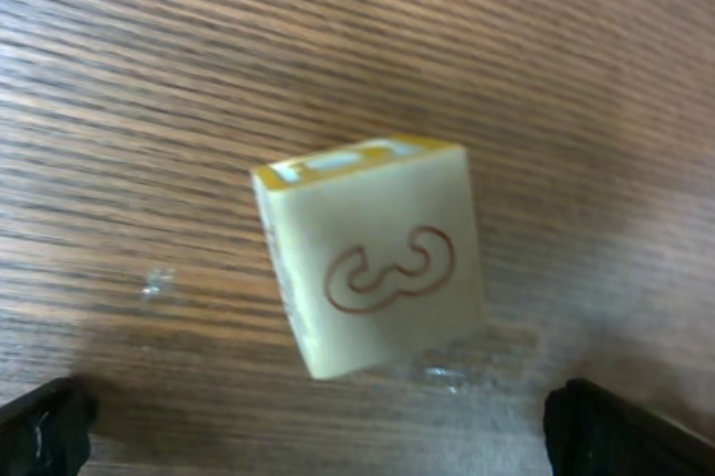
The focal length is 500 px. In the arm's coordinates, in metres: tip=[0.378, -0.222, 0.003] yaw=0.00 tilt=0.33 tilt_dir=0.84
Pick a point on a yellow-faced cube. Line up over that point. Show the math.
Yellow-faced cube: pixel (365, 204)
Where the gripper would land: (307, 371)
Error right in the picture ≈ 0.003 m
Error up in the picture ≈ 0.042 m
Picture right, in the arm's axes = (cos(yaw), sin(yaw)) = (cos(0.00), sin(0.00)) = (1.000, 0.000)
Picture up, in the arm's axes = (-sin(yaw), cos(yaw)) = (0.000, 1.000)
Move = error right * picture right + error up * picture up = 0.003 * (1.000, 0.000) + 0.042 * (0.000, 1.000) = (0.003, 0.042) m
Goal = tip + move = (0.378, -0.222) + (0.003, 0.042) = (0.381, -0.180) m
Length of the move = sqrt(0.003^2 + 0.042^2) = 0.042 m
Lined up before the move (within 0.02 m)? 0.042 >= 0.02, so no
